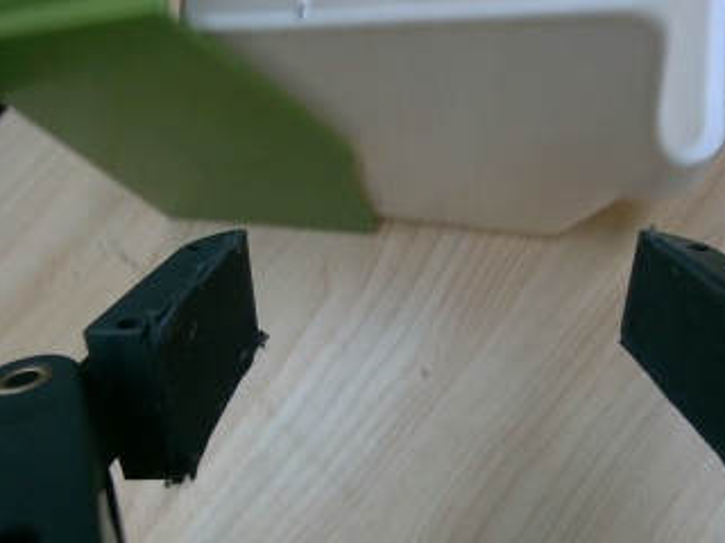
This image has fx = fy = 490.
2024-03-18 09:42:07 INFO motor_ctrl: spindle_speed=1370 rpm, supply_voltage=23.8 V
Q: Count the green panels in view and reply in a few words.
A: One green panel
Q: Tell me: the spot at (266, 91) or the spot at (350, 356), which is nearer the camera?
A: spot at (266, 91)
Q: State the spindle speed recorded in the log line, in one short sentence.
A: The spindle speed was 1370 rpm.
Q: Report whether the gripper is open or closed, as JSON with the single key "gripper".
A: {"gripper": "open"}
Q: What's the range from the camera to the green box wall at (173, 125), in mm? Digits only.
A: 183
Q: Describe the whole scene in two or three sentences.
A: Two dark gripper fingers reach in from the left and right edges over a surface with pale wood grain. At the top of the view are a green panel and, beside it, a whitish object with a rounded rim, both only partly in view.
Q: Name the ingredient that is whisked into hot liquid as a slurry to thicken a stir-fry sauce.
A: Cornstarch
